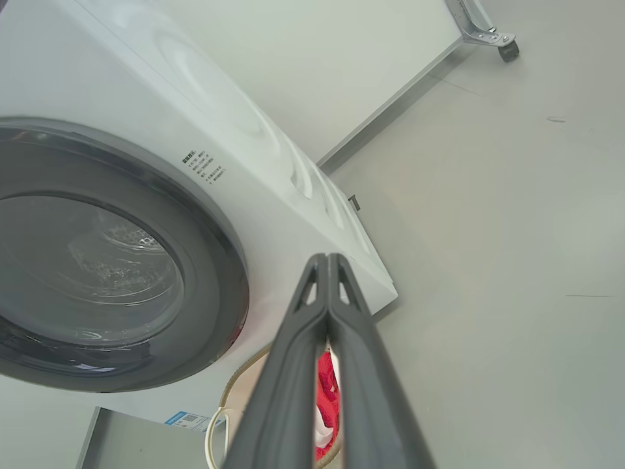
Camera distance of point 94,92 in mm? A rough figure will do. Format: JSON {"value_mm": 353}
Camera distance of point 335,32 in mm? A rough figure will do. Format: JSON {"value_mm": 905}
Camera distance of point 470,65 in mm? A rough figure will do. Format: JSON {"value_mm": 989}
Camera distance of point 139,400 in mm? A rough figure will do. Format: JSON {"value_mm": 635}
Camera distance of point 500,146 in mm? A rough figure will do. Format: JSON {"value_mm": 706}
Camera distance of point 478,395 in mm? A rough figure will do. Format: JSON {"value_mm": 440}
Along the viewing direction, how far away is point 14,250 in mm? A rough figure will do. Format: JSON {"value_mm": 443}
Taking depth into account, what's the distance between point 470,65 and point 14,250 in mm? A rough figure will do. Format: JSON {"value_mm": 1182}
